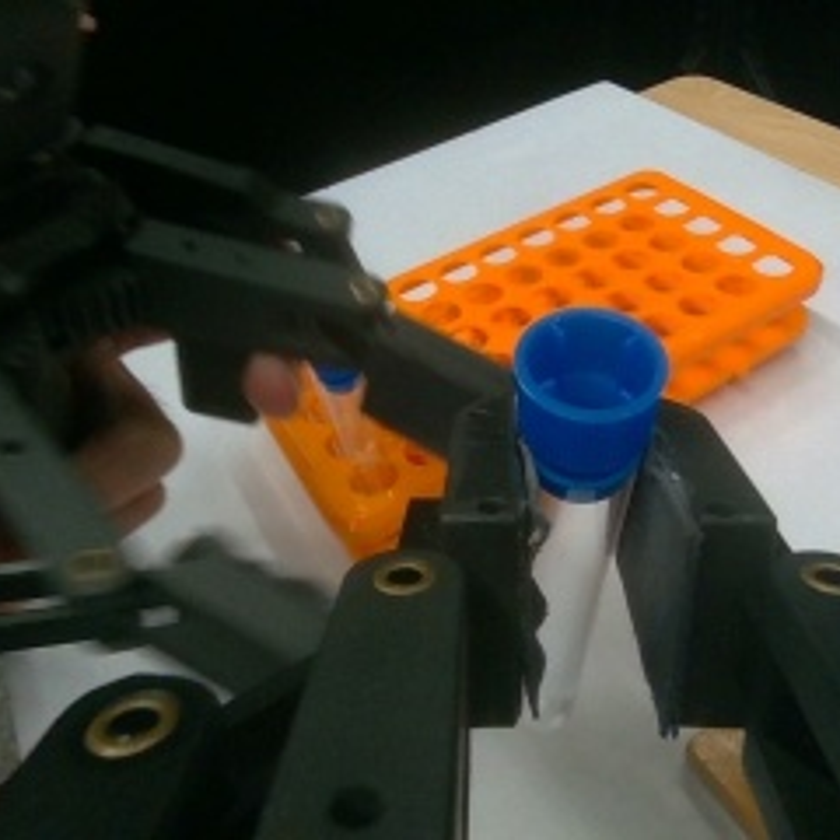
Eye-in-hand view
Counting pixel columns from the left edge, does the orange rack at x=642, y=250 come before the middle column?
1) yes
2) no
2)
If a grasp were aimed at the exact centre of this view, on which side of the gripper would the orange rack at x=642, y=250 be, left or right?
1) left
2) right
2)
